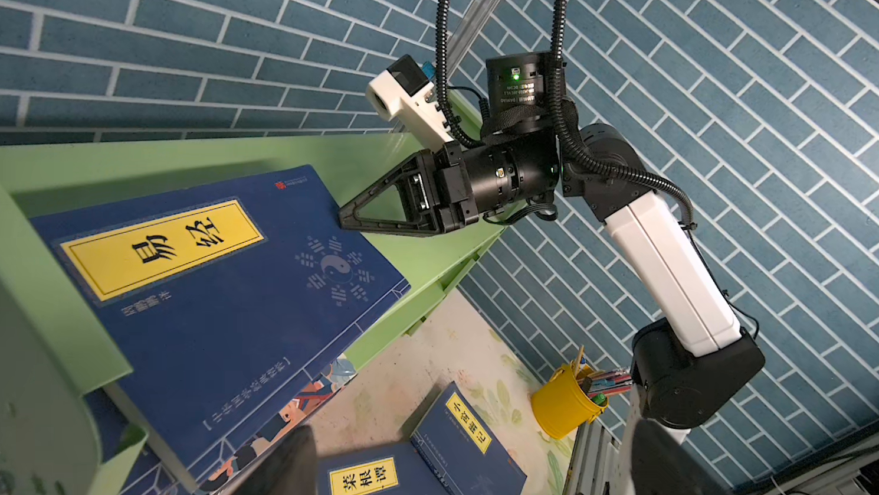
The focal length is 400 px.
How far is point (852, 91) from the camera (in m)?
0.620
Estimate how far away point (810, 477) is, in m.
0.716
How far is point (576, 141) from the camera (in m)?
0.320
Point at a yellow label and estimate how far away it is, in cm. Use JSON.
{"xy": [124, 259], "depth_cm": 18.9}
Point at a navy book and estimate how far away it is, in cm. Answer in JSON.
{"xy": [474, 465], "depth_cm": 58.9}
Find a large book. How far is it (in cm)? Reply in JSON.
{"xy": [379, 488], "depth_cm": 48.6}
